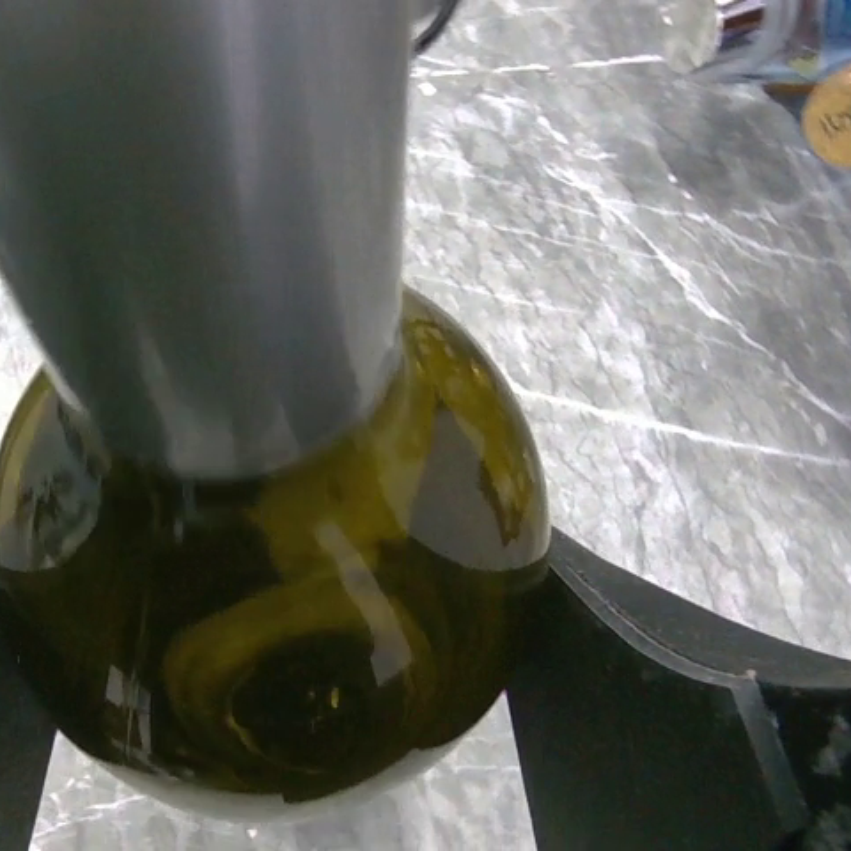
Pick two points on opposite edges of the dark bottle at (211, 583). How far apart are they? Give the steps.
True size ≈ 7.2 cm
Edges: (26, 624), (545, 510)
Size in pixels = √((545 - 26)² + (624 - 510)²) = 531 px
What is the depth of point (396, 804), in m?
0.262
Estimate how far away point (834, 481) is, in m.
0.316
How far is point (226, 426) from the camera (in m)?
0.073
